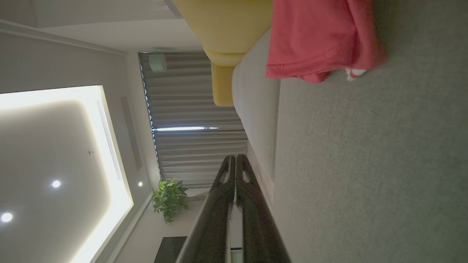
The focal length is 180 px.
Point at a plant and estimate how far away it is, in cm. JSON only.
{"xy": [169, 194], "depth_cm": 336.7}
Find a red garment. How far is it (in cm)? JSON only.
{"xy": [324, 41], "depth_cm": 14.2}
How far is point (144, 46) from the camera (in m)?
2.748
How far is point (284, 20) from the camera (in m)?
0.177
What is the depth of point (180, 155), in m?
4.033
